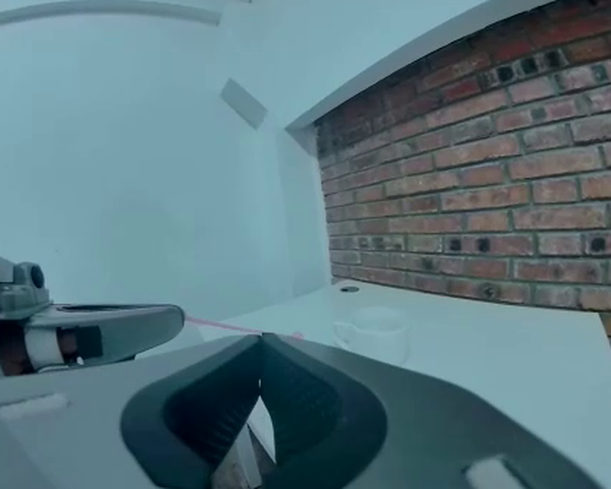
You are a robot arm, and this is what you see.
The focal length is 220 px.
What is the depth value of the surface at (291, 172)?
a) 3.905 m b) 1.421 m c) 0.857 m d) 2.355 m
c)
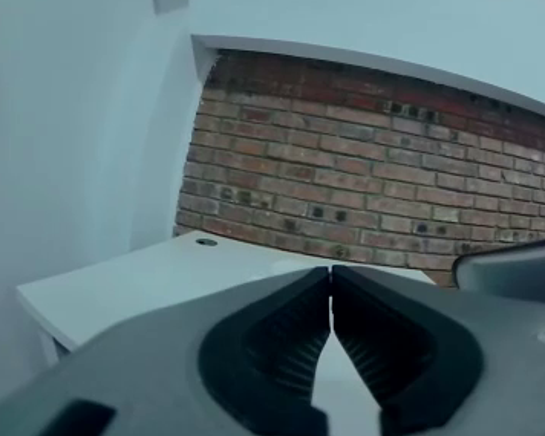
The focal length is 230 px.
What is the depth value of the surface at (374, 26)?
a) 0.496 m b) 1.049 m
a)
